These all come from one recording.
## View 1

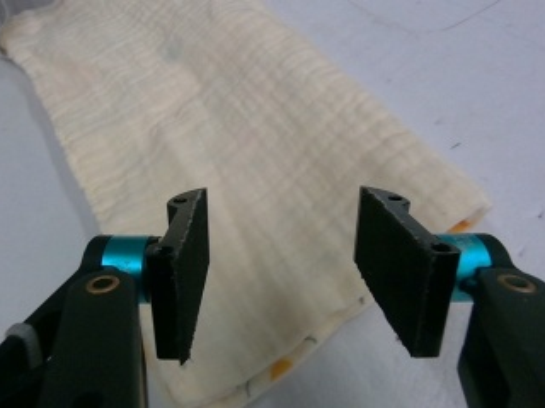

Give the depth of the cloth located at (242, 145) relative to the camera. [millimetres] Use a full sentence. In this image, the depth of the cloth located at (242, 145) is roughly 174 mm.
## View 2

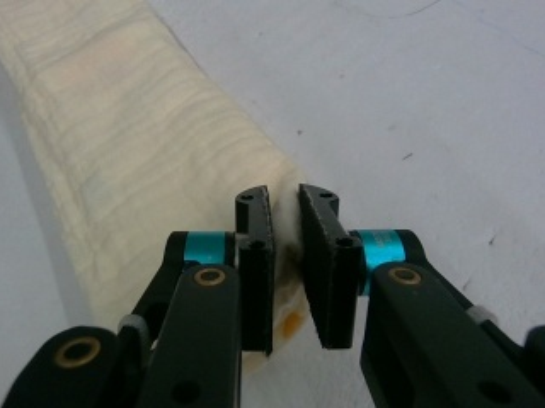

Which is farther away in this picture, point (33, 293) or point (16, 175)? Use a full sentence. From the camera's viewpoint, the farther of point (33, 293) and point (16, 175) is point (16, 175).
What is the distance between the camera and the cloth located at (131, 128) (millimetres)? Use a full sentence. From where the picture was taken, the cloth located at (131, 128) is about 153 mm away.
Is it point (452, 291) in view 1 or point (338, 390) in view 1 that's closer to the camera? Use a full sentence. Comparing how far point (452, 291) in view 1 and point (338, 390) in view 1 are from the camera, the nearer is point (452, 291) in view 1.
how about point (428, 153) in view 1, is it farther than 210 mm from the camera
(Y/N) N.
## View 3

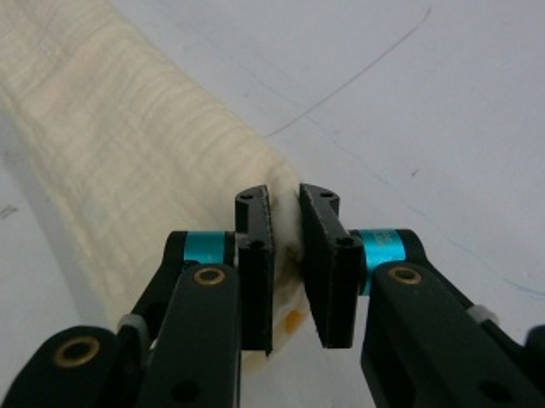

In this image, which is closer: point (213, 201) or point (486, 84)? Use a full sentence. Comparing how far point (213, 201) and point (486, 84) are from the camera, the nearer is point (213, 201).
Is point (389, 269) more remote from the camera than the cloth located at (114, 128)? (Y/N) N.
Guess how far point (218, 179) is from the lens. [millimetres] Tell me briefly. The depth of point (218, 179) is 134 mm.
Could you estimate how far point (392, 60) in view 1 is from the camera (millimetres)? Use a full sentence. The range from the camera to point (392, 60) in view 1 is 201 mm.
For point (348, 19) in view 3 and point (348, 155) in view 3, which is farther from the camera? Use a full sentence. For point (348, 19) in view 3 versus point (348, 155) in view 3, the deeper object is point (348, 19) in view 3.
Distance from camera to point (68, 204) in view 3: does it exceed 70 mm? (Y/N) Y.
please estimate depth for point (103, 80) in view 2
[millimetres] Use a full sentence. In camera coordinates, point (103, 80) in view 2 has a depth of 167 mm.
